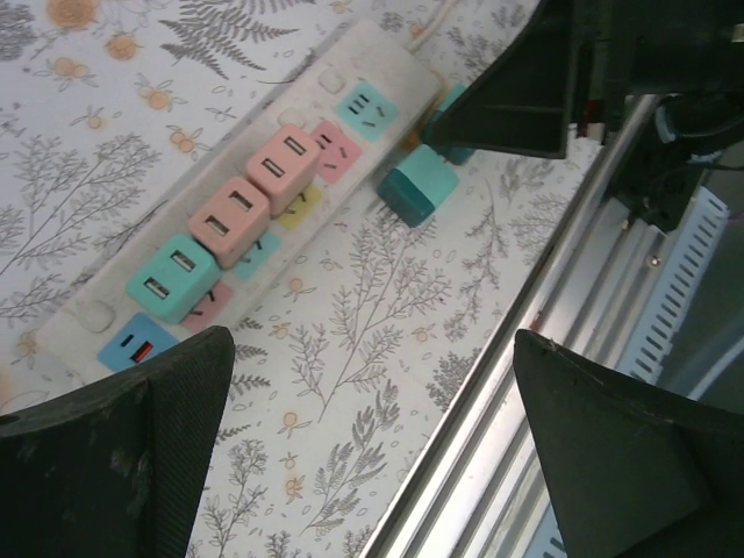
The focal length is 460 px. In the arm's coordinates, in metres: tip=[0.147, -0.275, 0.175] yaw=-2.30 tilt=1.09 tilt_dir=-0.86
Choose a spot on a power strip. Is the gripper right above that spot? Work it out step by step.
Power strip: at (338, 85)
Going straight down, the gripper lands at: (314, 357)
Error right in the image ~ 0.007 m
Error up in the image ~ 0.181 m
Image right, in the arm's axes = (cos(yaw), sin(yaw)) = (cos(-2.30), sin(-2.30)) = (-0.666, -0.746)
Image up, in the arm's axes = (-sin(yaw), cos(yaw)) = (0.746, -0.666)
Move = error right * image right + error up * image up = 0.007 * (-0.666, -0.746) + 0.181 * (0.746, -0.666) = (0.130, -0.126) m
New position = tip + move = (0.147, -0.275) + (0.130, -0.126) = (0.277, -0.401) m
Distance to move = sqrt(0.130**2 + (-0.126)**2) = 0.181 m
Lined up (within 0.02 m)? 0.181 >= 0.02, so no
